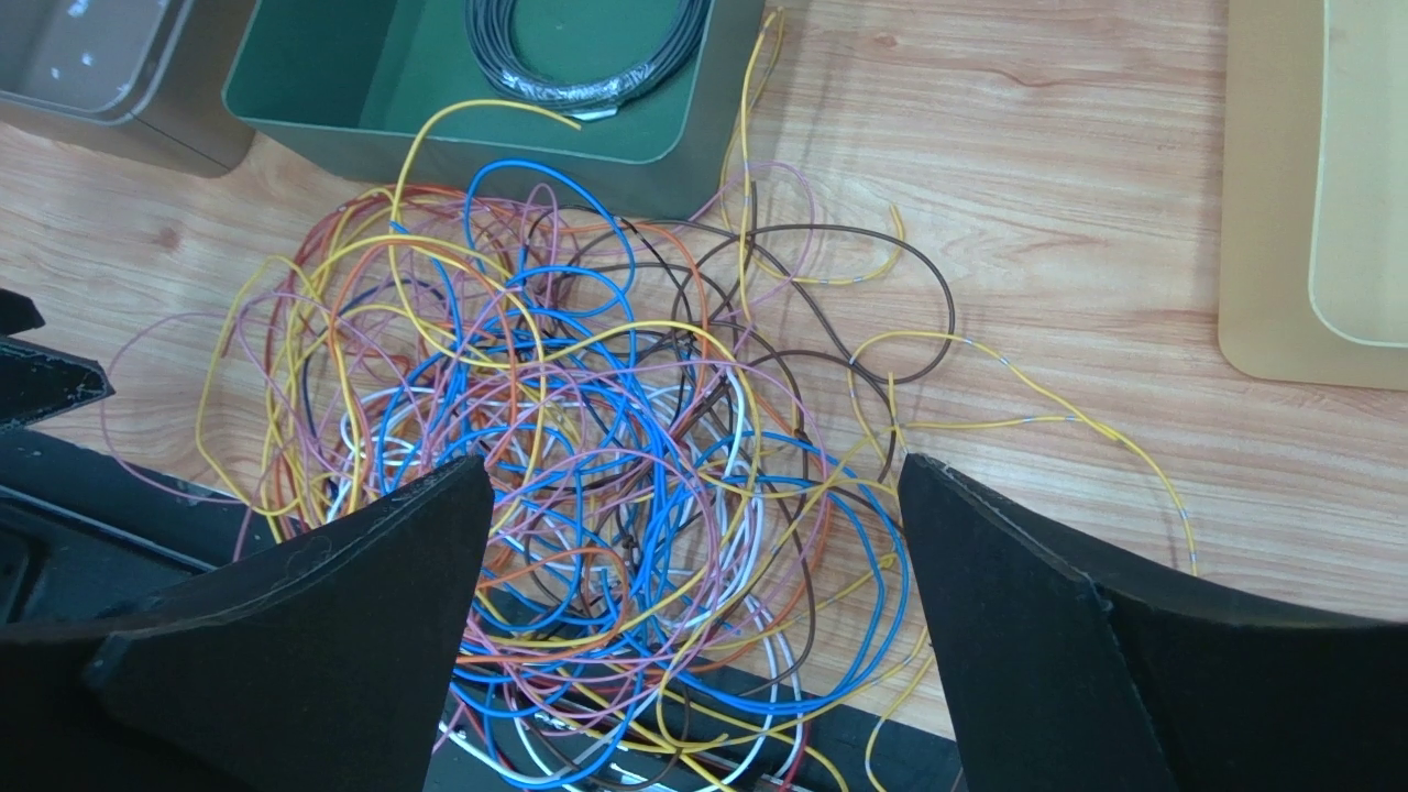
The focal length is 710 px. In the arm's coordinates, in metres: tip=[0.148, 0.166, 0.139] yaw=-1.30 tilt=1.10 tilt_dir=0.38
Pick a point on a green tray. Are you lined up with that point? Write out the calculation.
Green tray: at (381, 58)
Spot straight below the gripper: (767, 501)
Gap right in the image ≈ -0.189 m
Gap up in the image ≈ 0.224 m
Image right, in the arm's axes = (cos(yaw), sin(yaw)) = (cos(-1.30), sin(-1.30)) = (0.267, -0.964)
Image up, in the arm's axes = (-sin(yaw), cos(yaw)) = (0.964, 0.267)
Move = gap right · image right + gap up · image up = -0.189 · (0.267, -0.964) + 0.224 · (0.964, 0.267) = (0.165, 0.242) m
Goal = tip + move = (0.148, 0.166) + (0.165, 0.242) = (0.313, 0.408) m
Distance to move = √(0.165² + 0.242²) = 0.293 m
Lined up (within 0.02 m)? 0.293 ≥ 0.02, so no
